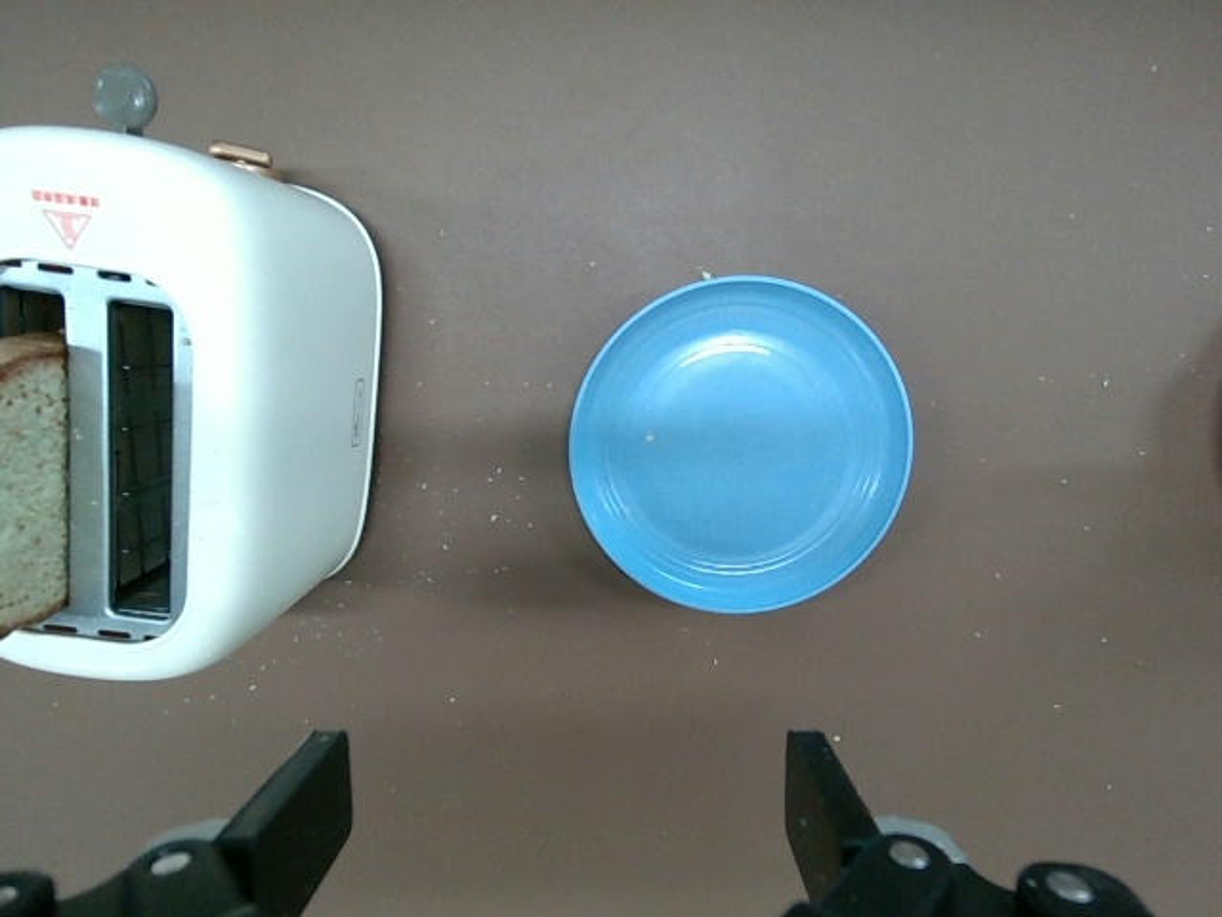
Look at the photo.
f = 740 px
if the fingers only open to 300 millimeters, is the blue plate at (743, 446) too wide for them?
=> No.
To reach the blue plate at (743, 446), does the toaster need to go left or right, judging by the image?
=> Right.
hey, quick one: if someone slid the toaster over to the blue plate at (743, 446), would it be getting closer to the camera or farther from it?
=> Farther.
